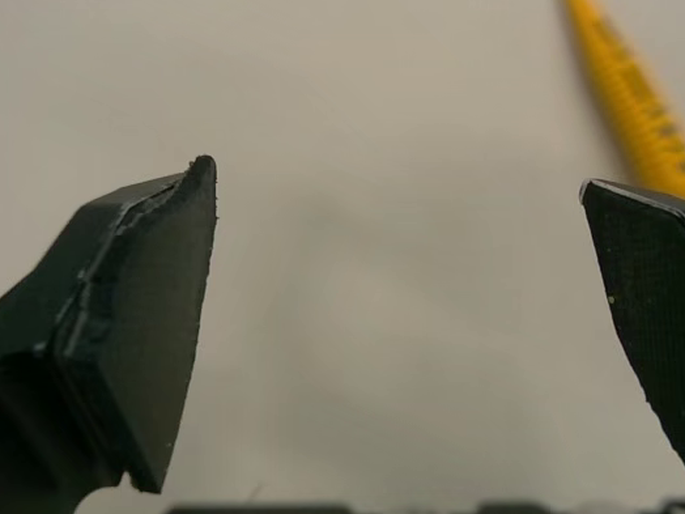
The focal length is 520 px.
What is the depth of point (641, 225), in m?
0.080
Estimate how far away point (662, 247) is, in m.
0.074
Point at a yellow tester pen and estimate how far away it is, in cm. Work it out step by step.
Position in the image: (651, 136)
Opposite edges: (600, 99), (645, 72)
Apparent size = sqrt((645 - 600)^2 + (99 - 72)^2) = 52 px
Physical size ≈ 2.0 cm
Distance = focal length * physical size / apparent size = 520 * 2.0 / 52 = 20.0 cm
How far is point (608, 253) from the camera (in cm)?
9.2
